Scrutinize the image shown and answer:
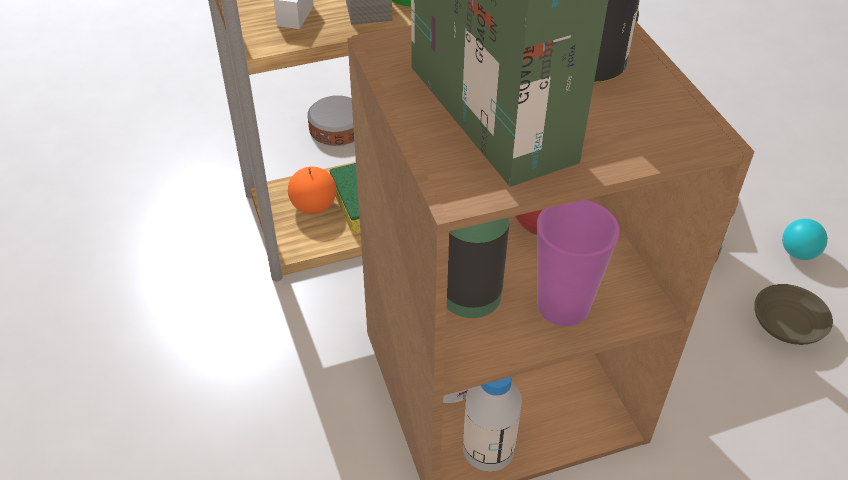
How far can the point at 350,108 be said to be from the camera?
1305 mm

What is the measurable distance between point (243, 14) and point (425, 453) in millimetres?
499

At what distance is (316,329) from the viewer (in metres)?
1.06

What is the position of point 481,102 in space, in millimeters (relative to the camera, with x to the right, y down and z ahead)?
(41, -98, 627)

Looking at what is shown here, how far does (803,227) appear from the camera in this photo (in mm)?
1113

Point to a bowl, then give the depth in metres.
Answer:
(793, 314), 1.075 metres

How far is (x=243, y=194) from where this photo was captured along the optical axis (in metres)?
1.23

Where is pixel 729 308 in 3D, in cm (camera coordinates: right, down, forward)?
(37.8, 8.5, 108.7)

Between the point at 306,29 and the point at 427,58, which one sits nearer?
the point at 427,58

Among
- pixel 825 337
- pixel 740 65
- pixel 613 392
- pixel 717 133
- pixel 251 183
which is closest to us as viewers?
pixel 717 133

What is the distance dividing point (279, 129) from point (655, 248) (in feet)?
2.25

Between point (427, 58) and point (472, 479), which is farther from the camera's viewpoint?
point (472, 479)

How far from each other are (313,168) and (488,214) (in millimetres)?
576

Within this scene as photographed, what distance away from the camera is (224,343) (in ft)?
3.43

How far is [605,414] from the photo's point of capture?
3.179 ft

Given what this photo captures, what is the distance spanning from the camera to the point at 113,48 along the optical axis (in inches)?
57.98

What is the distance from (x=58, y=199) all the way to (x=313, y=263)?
386 millimetres

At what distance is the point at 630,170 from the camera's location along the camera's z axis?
0.64m

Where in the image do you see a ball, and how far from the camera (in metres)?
(804, 239), 1.108 metres
